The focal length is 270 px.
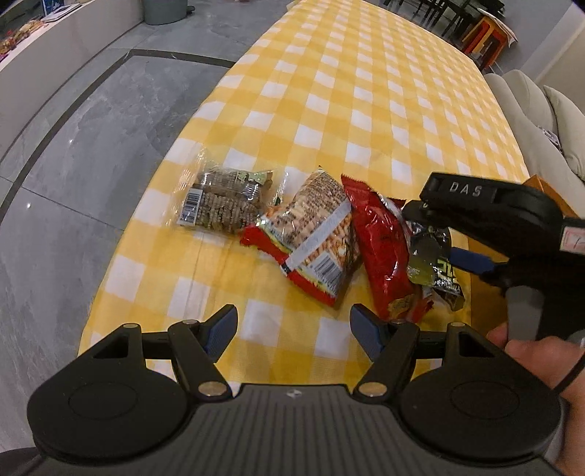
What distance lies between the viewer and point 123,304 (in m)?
0.166

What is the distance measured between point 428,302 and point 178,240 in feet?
0.676

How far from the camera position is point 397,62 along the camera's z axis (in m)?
0.401

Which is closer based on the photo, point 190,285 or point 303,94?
point 190,285

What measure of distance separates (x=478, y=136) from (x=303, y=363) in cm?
46.0

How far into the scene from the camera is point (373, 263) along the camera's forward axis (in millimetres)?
182

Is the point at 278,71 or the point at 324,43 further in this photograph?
the point at 324,43

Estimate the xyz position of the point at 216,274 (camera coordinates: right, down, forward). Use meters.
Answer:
(-0.057, 0.022, 0.191)

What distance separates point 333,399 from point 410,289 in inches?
5.63

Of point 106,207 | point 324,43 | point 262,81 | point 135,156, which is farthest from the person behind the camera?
point 135,156

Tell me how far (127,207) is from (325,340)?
24.19 inches

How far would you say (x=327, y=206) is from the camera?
0.192m

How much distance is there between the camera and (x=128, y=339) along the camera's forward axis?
7.5 cm

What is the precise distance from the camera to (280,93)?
0.282 m

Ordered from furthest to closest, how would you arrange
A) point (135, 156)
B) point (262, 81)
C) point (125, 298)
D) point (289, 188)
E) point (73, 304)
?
point (135, 156)
point (73, 304)
point (262, 81)
point (289, 188)
point (125, 298)

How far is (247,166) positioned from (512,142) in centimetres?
57.0

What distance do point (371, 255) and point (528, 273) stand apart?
11.6 cm

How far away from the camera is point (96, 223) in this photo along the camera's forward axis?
551 millimetres

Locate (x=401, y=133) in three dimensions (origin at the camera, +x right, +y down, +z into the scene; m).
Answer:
(0.133, -0.139, 0.305)

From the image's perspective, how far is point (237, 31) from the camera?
3.277 ft

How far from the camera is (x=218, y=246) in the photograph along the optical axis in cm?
19.9

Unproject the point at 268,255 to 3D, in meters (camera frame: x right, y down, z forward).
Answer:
(-0.020, 0.008, 0.205)

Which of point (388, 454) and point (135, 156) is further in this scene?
point (135, 156)
